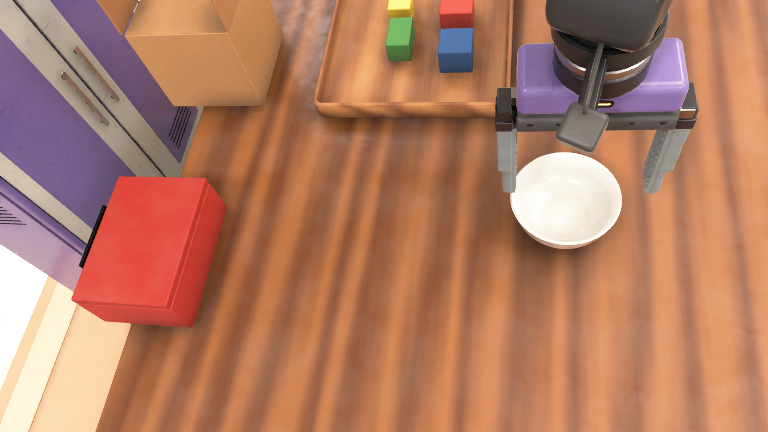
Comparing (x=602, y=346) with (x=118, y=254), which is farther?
(x=118, y=254)

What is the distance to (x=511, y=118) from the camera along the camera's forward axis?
1.565ft

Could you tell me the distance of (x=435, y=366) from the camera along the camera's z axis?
0.560 meters

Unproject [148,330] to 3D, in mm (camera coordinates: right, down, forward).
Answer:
(-237, 115, 625)

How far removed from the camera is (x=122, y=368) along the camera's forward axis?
1.999ft

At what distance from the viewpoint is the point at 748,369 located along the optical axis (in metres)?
0.516

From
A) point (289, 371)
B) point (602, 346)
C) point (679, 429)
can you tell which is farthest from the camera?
point (289, 371)

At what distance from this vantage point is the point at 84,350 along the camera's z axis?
1.488 m

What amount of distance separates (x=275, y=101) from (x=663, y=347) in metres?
0.497

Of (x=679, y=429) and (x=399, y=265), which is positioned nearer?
(x=679, y=429)

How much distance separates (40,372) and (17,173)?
2.447 feet

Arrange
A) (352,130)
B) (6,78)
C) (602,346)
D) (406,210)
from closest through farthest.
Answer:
(602,346) → (406,210) → (352,130) → (6,78)

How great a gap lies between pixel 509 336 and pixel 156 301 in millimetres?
324

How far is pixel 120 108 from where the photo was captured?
116.6 centimetres

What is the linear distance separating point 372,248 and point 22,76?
2.153 feet

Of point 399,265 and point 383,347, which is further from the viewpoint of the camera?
point 399,265

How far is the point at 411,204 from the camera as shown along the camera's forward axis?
647 mm

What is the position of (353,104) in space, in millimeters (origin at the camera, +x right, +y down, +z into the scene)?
(-34, -124, 693)

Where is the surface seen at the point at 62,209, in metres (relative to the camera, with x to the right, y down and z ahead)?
(-0.530, -0.011, 1.024)

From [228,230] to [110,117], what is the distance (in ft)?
1.995

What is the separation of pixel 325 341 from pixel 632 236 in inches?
12.12

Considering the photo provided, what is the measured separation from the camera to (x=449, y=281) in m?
0.598

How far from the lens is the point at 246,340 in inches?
23.72
